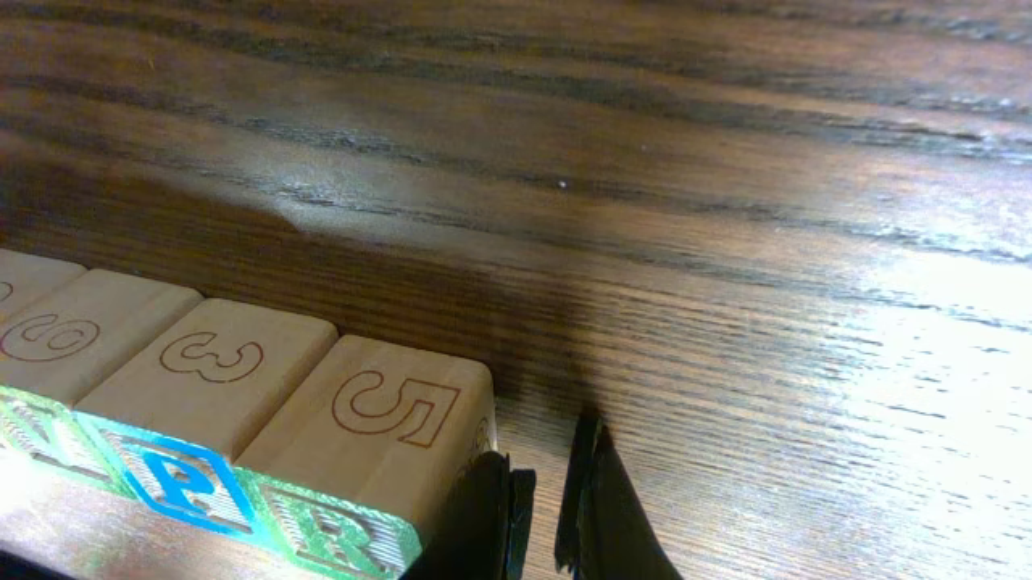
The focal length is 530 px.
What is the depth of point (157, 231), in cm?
9.7
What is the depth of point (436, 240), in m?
0.08
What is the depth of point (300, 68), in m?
0.07
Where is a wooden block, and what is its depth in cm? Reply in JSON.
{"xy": [73, 337], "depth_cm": 9.3}
